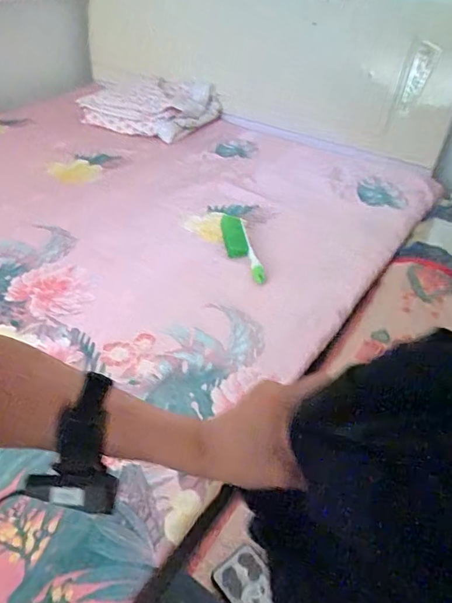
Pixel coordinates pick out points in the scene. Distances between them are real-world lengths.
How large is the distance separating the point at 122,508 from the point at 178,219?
957 millimetres

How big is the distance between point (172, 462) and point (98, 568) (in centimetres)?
38.0

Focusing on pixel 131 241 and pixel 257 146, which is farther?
pixel 257 146

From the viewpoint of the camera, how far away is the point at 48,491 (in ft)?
1.167

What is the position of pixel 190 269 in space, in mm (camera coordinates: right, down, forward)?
(-106, -95, 1320)

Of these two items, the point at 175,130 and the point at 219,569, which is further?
the point at 175,130

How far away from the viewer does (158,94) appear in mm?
1891

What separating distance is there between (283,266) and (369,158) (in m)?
0.669

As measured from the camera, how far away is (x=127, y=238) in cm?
151.3

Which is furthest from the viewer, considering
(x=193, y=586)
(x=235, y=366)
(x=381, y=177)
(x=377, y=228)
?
(x=381, y=177)

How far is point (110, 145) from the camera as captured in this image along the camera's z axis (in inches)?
71.94

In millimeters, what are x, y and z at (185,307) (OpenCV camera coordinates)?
(-102, 14, 1130)

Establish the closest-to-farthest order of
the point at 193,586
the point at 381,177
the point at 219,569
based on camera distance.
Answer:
the point at 193,586 → the point at 219,569 → the point at 381,177

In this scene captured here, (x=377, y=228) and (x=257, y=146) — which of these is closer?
(x=377, y=228)

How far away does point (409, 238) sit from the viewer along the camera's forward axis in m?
1.394

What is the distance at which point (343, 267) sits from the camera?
128.7cm

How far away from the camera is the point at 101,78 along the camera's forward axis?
90.89 inches

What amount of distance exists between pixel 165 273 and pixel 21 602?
2.966 feet

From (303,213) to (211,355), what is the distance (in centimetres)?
75.0

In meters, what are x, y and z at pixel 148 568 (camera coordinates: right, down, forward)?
(-0.111, 0.384, 0.645)

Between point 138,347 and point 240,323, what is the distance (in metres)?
0.236

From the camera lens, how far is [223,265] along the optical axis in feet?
4.145

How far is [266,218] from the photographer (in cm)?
145.4
